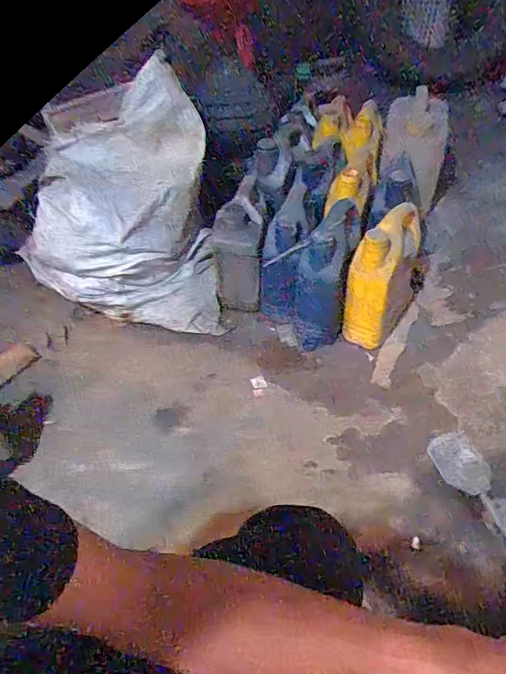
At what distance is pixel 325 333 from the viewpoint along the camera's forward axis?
1.116 m

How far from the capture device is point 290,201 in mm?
990

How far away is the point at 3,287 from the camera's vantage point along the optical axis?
1.071 m

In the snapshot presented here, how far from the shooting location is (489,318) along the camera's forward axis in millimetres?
1124

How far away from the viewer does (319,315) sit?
1102 millimetres

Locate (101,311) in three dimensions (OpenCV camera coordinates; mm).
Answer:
(-356, -59, 1102)

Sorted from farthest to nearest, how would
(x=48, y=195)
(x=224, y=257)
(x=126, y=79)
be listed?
(x=224, y=257)
(x=48, y=195)
(x=126, y=79)

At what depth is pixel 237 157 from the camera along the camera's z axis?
3.044 feet

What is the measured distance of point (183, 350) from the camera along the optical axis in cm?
111.5

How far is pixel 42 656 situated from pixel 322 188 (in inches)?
36.27

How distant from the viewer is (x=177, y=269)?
109.2 centimetres

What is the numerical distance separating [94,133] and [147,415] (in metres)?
0.635

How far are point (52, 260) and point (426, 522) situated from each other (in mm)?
917

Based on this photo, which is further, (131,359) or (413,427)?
(131,359)

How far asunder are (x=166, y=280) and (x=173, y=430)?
0.346 meters

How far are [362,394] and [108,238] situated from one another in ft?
2.080

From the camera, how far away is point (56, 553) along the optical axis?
317 millimetres

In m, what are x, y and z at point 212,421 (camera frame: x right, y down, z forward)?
(-0.086, 0.179, 0.993)

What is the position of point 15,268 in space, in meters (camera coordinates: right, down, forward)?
(-0.540, -0.157, 1.069)

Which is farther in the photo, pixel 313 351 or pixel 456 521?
pixel 313 351

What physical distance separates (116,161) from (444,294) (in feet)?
2.769

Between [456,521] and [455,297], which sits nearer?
[456,521]

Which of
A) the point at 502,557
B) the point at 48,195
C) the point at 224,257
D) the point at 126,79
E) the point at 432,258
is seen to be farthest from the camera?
the point at 432,258
